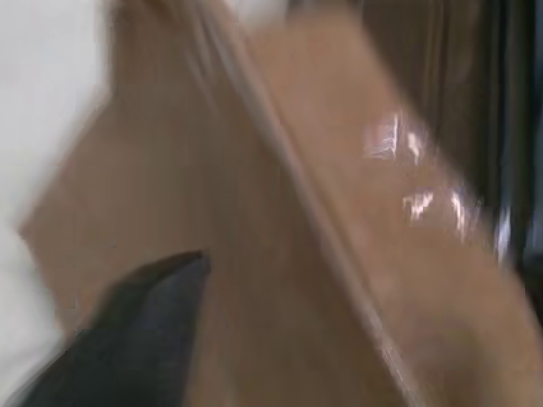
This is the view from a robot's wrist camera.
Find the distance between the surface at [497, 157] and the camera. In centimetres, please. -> 16.3
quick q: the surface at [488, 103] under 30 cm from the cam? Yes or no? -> yes
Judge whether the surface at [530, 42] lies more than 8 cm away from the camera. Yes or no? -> yes
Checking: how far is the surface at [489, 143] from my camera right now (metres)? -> 0.166
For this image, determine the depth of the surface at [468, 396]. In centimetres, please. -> 8.8
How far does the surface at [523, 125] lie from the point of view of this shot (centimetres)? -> 16.2
